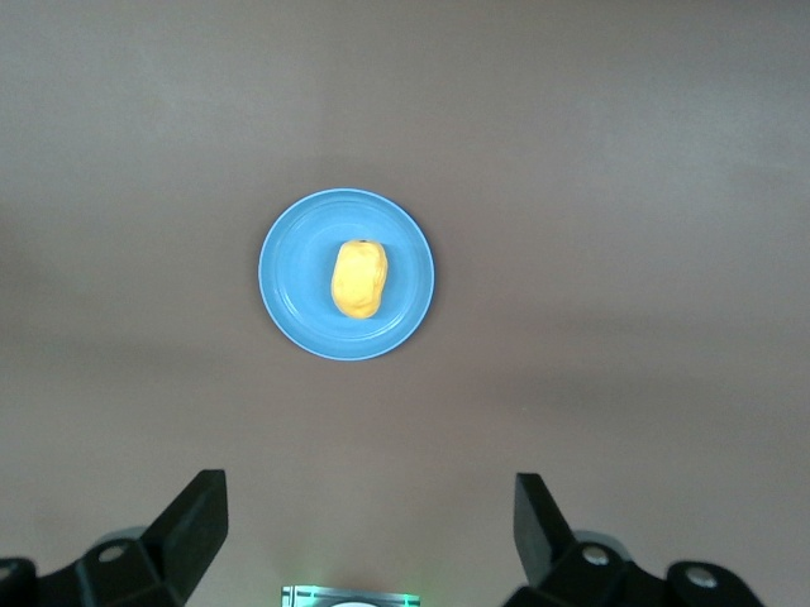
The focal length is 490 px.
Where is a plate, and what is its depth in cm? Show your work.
Location: (305, 239)
Opposite edges: (258, 274), (433, 274)
Apparent span = 433 − 258 = 175 px
Real span ≈ 20.0 cm
Distance from the camera = focal length × real span ÷ apparent span = 490 × 20.0 ÷ 175 = 56.0 cm
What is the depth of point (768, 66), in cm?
52.8
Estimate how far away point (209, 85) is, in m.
0.53
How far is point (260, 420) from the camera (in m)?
0.62
